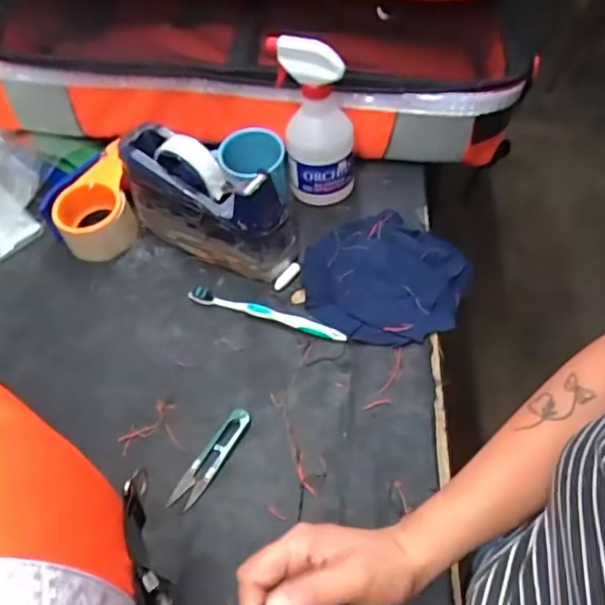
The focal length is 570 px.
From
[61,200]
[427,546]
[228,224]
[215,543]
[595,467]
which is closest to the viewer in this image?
[595,467]

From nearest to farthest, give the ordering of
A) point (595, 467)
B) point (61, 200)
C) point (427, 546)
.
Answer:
point (595, 467)
point (427, 546)
point (61, 200)

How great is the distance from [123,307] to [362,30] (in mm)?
514

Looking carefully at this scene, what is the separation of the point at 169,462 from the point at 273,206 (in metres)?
0.268

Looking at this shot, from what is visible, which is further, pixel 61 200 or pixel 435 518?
pixel 61 200

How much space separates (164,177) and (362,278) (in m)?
0.238

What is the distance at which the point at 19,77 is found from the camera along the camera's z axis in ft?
2.270

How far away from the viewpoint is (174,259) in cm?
67.0

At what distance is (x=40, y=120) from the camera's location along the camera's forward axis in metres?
0.734

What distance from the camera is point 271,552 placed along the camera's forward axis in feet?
1.135

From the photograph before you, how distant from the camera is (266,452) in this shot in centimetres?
51.2

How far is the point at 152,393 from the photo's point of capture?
55.4cm

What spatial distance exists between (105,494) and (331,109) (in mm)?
469

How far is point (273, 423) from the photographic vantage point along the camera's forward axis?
53.1cm

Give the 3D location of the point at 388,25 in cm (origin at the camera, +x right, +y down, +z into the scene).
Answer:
(12.3, -39.5, 81.6)

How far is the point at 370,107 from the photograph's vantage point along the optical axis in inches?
27.67

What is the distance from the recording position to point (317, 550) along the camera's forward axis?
1.131ft

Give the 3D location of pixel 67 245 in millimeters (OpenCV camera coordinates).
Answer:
(-282, -69, 687)

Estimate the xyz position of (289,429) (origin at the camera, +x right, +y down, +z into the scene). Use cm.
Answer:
(-1.2, 11.6, 52.5)

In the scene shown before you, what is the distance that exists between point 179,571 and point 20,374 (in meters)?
0.271

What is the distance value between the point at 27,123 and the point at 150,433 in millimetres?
459

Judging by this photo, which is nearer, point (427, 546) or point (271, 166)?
point (427, 546)

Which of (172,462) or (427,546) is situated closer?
(427,546)
